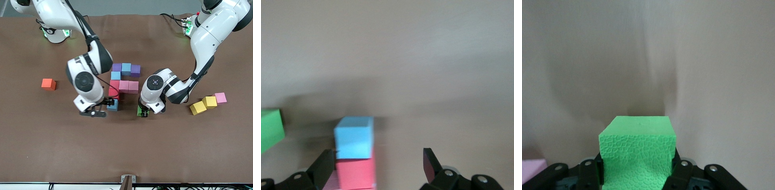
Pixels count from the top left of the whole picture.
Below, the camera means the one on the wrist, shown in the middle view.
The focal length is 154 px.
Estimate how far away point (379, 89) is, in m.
0.315
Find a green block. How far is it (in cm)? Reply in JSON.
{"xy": [270, 129], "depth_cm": 29.0}
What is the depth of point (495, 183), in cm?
9.3
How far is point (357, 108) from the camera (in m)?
0.322
